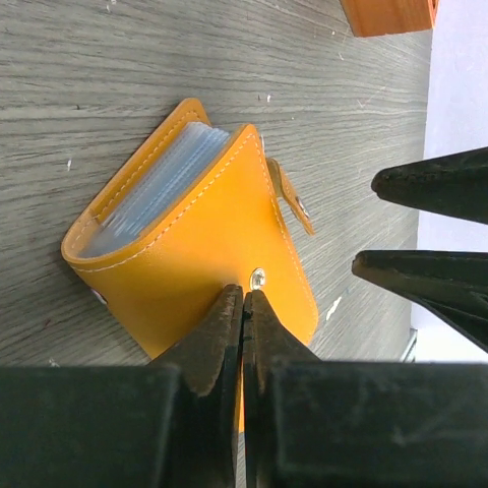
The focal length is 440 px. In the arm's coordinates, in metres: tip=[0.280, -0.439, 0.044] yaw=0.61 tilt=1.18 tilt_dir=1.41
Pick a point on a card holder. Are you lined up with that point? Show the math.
Card holder: at (216, 243)
Where the gripper would land if lowered vertically: (239, 299)
Error right in the image ≈ -0.015 m
Error up in the image ≈ 0.021 m
Image right, in the arm's axes = (cos(yaw), sin(yaw)) = (cos(0.61), sin(0.61)) = (0.820, 0.573)
Image up, in the arm's axes = (-sin(yaw), cos(yaw)) = (-0.573, 0.820)
Move = error right × image right + error up × image up = -0.015 × (0.820, 0.573) + 0.021 × (-0.573, 0.820) = (-0.024, 0.009) m
Goal = tip + move = (0.280, -0.439) + (-0.024, 0.009) = (0.256, -0.430) m
Distance to move = √((-0.024)² + 0.009²) = 0.026 m
Lined up (within 0.02 m)? 0.026 ≥ 0.02, so no
